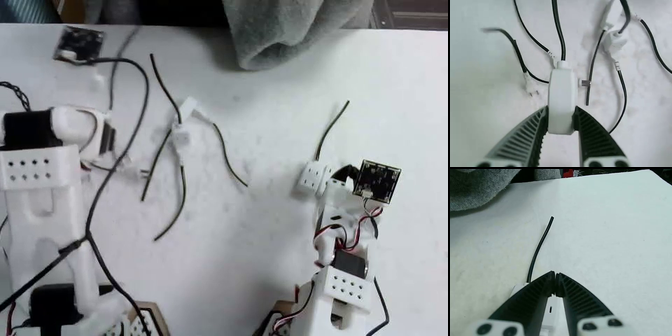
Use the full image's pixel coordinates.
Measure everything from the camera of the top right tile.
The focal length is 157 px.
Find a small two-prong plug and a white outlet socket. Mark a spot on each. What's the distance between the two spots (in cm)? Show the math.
Small two-prong plug: pixel (531, 87), depth ≈ 28.0 cm
White outlet socket: pixel (561, 99), depth ≈ 12.1 cm
Offset across the image ≈ 5.1 cm
Depth offset = 28.0 − 12.1 = 15.9 cm
Straight-line distance = √(offset across the image² + depth offset²) = √(5.1² + 15.9²) = 16.7 cm
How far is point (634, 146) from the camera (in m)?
0.276
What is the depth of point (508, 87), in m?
0.285
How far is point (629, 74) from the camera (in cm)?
26.9
